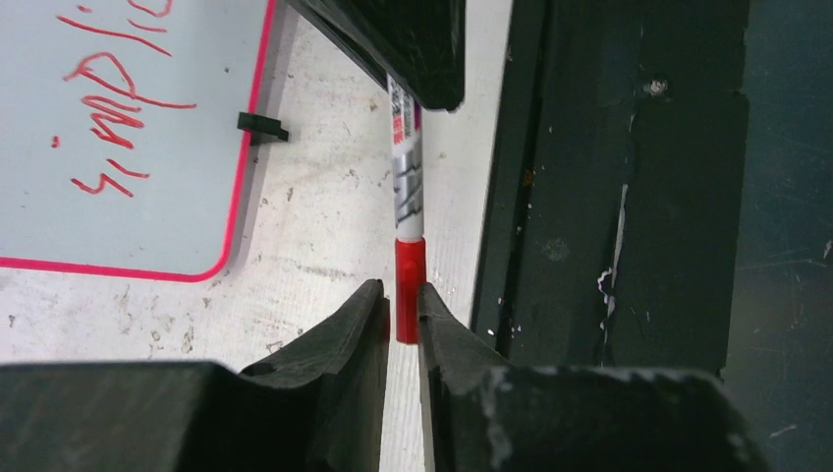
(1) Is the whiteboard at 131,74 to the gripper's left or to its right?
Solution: Left
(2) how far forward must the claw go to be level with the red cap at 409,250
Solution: ~0.006 m
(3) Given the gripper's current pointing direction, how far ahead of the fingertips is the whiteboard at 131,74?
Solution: ~0.183 m
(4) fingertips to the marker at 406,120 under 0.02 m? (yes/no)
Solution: No
